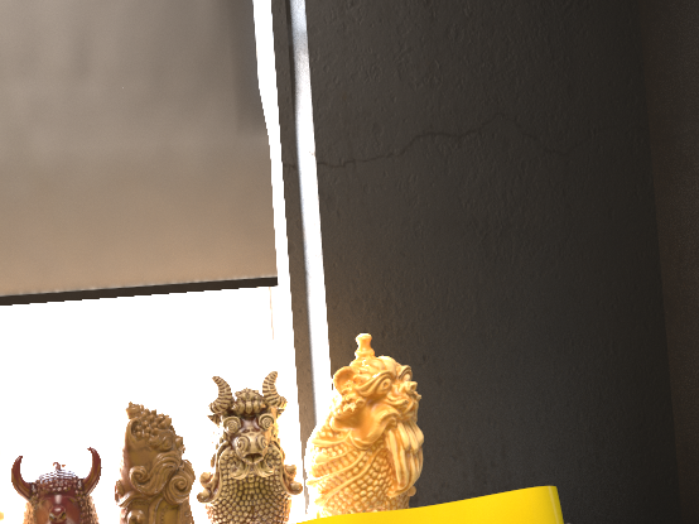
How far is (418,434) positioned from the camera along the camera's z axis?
2.91 m

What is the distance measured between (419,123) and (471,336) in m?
0.67

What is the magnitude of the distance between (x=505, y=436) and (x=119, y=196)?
1.38 metres

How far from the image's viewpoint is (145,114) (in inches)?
133

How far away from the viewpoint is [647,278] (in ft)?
12.0

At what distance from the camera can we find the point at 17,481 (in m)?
2.60

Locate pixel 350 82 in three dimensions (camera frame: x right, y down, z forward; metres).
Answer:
(0.00, -0.54, 3.35)

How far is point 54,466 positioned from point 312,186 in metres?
1.16

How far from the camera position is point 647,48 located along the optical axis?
362 centimetres

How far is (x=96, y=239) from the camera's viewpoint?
3.32 meters

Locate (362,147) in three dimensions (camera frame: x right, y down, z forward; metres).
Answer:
(0.04, -0.35, 3.36)

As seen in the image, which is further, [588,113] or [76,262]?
[588,113]

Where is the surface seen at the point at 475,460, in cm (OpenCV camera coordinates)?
(37, 59, 346)

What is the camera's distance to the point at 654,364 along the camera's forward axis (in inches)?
144

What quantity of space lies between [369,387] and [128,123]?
115 cm

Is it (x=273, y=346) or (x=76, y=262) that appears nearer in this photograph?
(x=76, y=262)

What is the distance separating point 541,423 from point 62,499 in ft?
5.11

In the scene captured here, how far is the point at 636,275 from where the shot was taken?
3631mm

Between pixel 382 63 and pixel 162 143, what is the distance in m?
0.72

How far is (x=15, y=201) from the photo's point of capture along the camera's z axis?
3245mm

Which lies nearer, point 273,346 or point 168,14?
point 168,14
